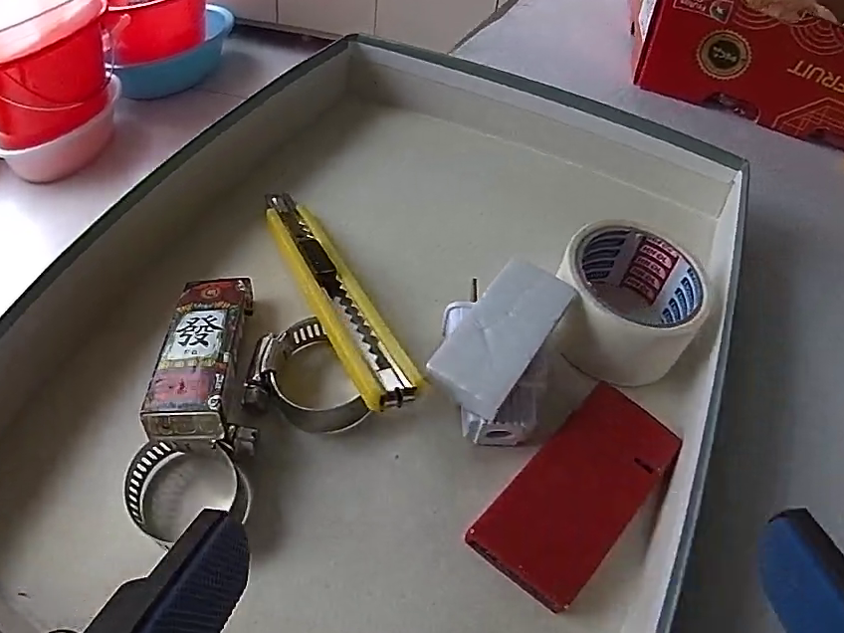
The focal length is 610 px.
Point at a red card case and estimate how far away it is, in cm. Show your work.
Location: (572, 509)
Opposite edges: (531, 457), (624, 532)
Apparent size = √((624 - 531)² + (532 - 457)²) = 119 px
Real size ≈ 3.4 cm
Distance from the camera = focal length · real size / apparent size = 610 · 3.4 / 119 = 17.4 cm
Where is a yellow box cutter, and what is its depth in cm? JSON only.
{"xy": [339, 300], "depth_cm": 18.0}
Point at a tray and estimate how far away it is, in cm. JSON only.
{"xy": [722, 319], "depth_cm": 18.6}
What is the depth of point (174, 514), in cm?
14.9
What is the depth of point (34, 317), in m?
0.151
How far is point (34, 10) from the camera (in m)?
0.703
